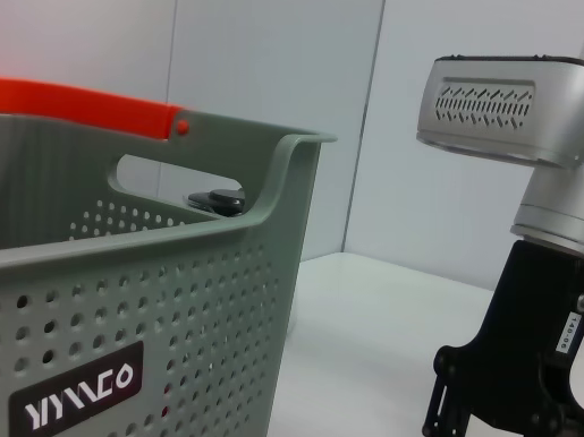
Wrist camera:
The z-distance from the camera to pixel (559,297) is 32.2 cm.
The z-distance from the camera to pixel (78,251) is 21.2 cm.
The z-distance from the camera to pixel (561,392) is 32.8 cm.
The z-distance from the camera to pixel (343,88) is 85.4 cm.
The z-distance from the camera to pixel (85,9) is 52.1 cm.
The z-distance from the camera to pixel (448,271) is 89.8 cm.
